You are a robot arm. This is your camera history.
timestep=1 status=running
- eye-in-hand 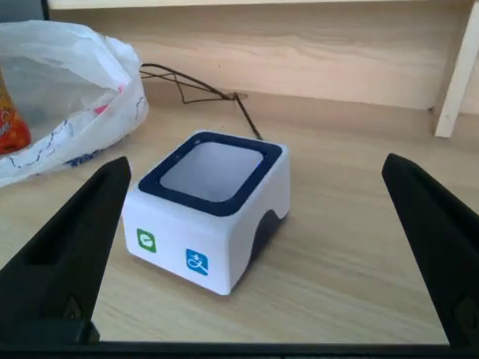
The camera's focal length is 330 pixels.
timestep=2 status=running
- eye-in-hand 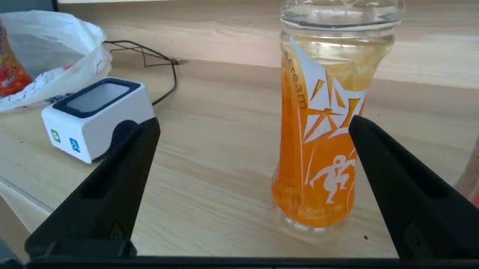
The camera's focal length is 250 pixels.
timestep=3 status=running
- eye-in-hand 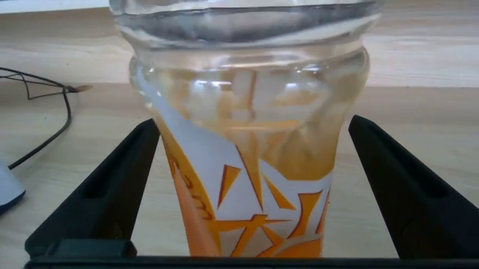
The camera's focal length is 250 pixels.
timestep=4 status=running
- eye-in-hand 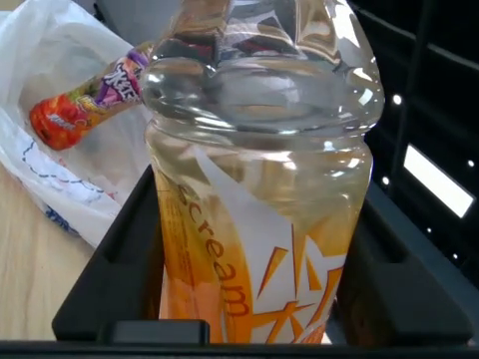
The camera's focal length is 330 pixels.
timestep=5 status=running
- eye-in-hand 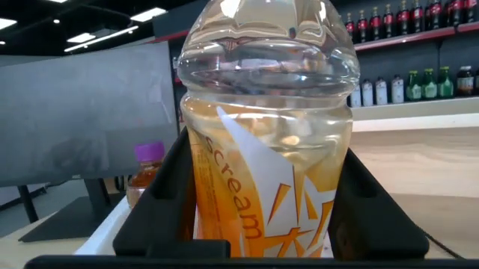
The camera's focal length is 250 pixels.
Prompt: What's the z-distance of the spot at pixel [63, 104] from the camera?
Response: 21.7 inches

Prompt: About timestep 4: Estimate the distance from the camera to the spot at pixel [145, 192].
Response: 4.1 inches

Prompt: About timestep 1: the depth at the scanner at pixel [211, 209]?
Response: 8.8 inches

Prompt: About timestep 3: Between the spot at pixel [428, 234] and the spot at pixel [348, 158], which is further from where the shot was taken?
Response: the spot at pixel [348, 158]

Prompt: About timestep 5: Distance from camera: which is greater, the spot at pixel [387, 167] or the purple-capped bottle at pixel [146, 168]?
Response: the spot at pixel [387, 167]

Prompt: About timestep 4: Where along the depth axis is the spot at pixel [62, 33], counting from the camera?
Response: 15.1 inches

